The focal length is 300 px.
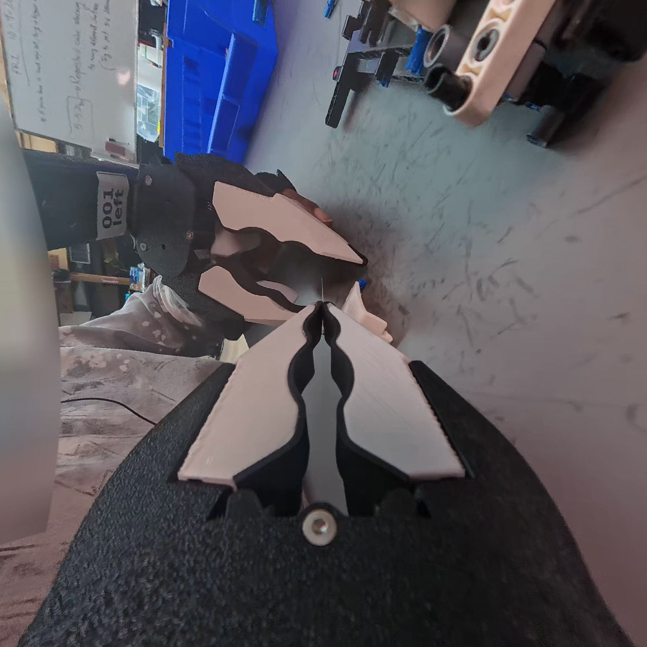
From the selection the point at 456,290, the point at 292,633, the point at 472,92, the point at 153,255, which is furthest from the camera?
the point at 153,255

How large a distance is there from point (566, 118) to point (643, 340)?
0.243ft

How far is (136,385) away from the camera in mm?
304

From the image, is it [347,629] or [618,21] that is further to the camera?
[618,21]

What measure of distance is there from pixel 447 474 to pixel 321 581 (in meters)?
0.03

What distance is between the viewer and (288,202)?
0.17 meters

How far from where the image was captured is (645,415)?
0.08 m

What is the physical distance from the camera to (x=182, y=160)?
0.19m

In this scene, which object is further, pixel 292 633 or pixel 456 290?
pixel 456 290

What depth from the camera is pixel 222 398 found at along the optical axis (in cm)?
8.1

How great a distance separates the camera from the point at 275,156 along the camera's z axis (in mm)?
339

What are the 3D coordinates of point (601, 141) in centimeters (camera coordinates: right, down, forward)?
(8.3, -5.4, 9.2)

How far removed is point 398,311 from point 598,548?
112 mm

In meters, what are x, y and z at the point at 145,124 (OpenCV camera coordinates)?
(-1.436, -1.590, 2.463)

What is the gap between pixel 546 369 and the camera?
0.10 m

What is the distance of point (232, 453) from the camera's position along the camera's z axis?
0.220 feet

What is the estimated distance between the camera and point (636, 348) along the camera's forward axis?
0.268 feet

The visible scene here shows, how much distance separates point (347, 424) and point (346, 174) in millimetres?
189

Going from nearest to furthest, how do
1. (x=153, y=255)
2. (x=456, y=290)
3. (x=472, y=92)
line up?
(x=472, y=92)
(x=456, y=290)
(x=153, y=255)

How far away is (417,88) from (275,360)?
0.16 m

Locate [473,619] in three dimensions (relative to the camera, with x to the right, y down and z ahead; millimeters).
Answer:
(21, 42, 40)

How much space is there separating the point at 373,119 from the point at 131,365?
1.064 ft
